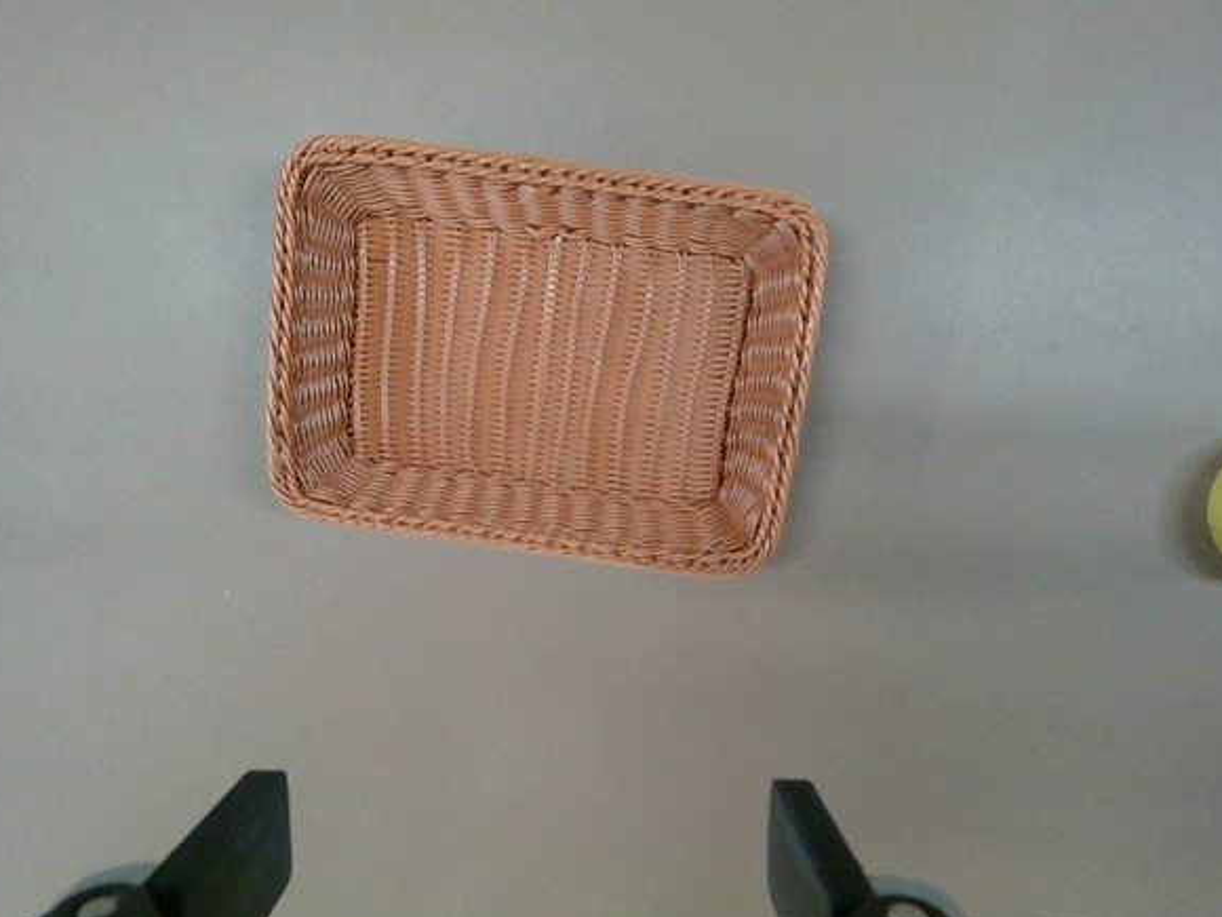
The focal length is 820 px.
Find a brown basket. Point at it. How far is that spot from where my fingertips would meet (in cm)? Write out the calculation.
Where the fingertips would meet: pixel (530, 824), depth ≈ 16.4 cm
Brown basket: pixel (536, 353), depth ≈ 56.4 cm
Forward = object depth − fingertip depth = 56.4 − 16.4 = 40.0 cm
Right of the fingertips ≈ -2.1 cm
Down from the fingertips ≈ -17.4 cm
Distance = √(forward² + right² + down²) = √(40.0² + (-2.1)² + (-17.4)²) = 43.7 cm
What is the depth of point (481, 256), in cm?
55.2
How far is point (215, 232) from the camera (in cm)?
55.4
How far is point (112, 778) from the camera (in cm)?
64.4
